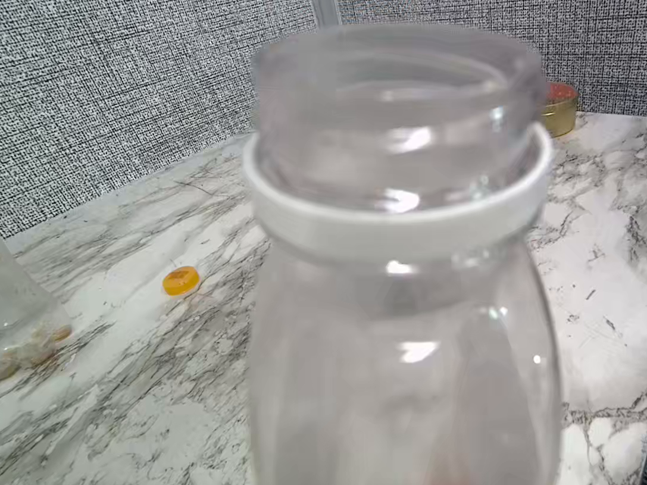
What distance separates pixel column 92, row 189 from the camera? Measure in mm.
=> roughly 685 millimeters
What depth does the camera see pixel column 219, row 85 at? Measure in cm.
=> roughly 76.7 centimeters
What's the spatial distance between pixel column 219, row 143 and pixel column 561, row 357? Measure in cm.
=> roughly 62.0 centimeters
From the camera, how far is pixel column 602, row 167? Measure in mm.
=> roughly 377 millimeters
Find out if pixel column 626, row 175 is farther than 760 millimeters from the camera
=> no
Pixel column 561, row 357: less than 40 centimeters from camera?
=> yes
